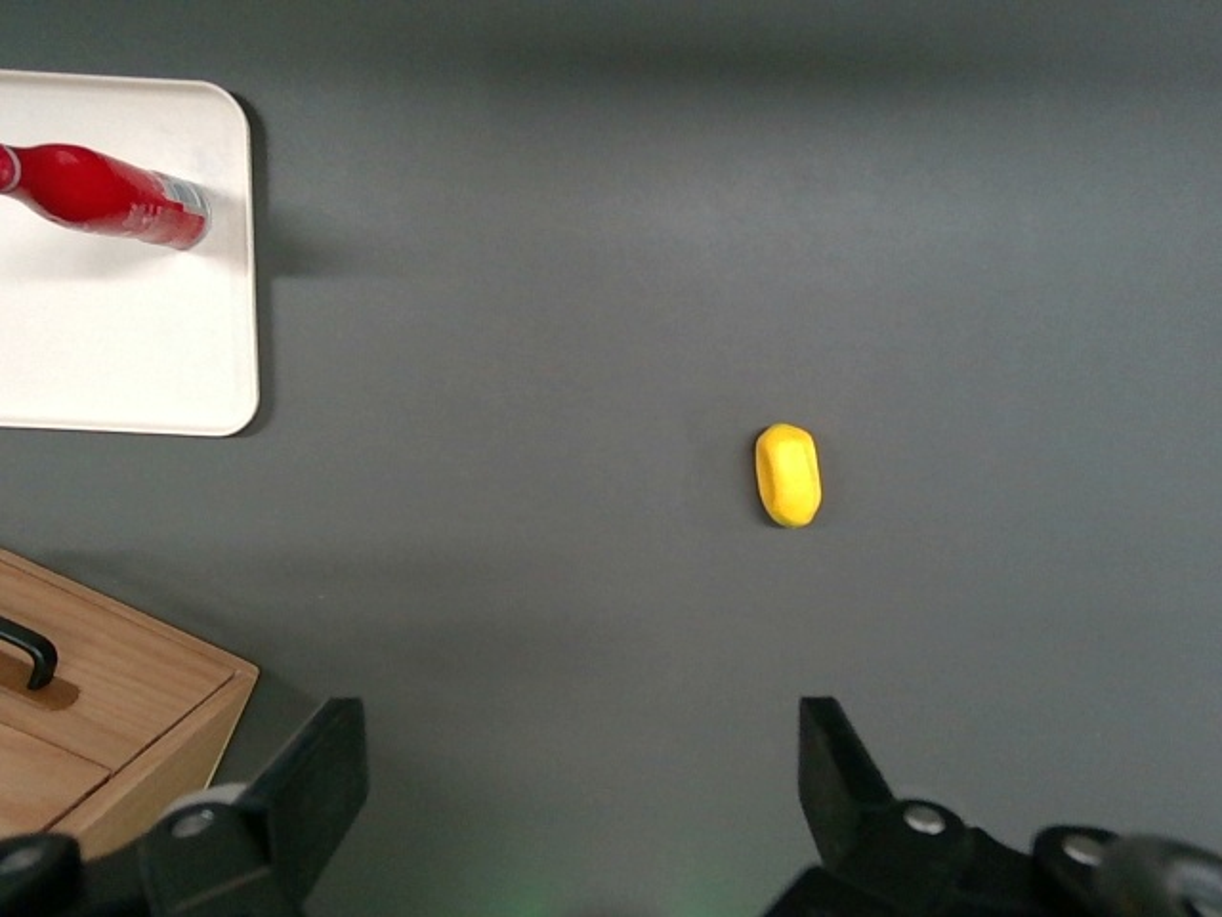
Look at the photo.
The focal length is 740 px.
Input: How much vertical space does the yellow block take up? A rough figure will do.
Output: As it sits, the yellow block is 47 millimeters tall.
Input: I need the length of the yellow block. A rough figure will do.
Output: The estimated length of the yellow block is 80 millimeters.
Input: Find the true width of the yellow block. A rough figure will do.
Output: Width-wise, the yellow block comes in at 44 millimeters.
